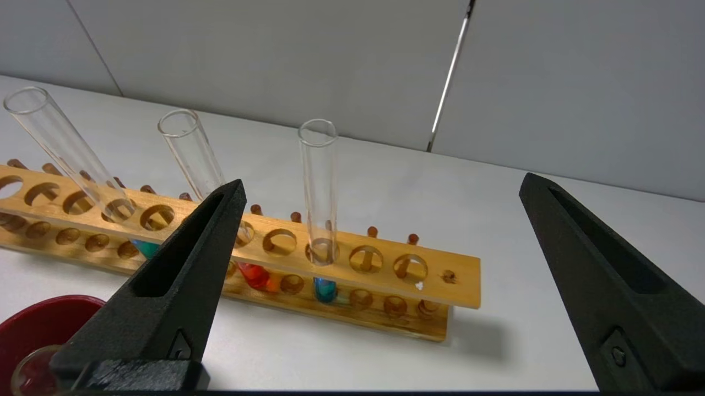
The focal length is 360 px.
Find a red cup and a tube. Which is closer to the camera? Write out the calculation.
Red cup: pixel (42, 326), depth ≈ 21.3 cm
Tube: pixel (30, 105), depth ≈ 16.7 cm
Compare the depths: 16.7 < 21.3
Closer to the camera: tube
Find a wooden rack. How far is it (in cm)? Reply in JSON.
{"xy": [402, 279], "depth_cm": 24.6}
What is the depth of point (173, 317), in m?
0.076
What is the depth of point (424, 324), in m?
0.287
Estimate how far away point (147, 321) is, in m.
0.071
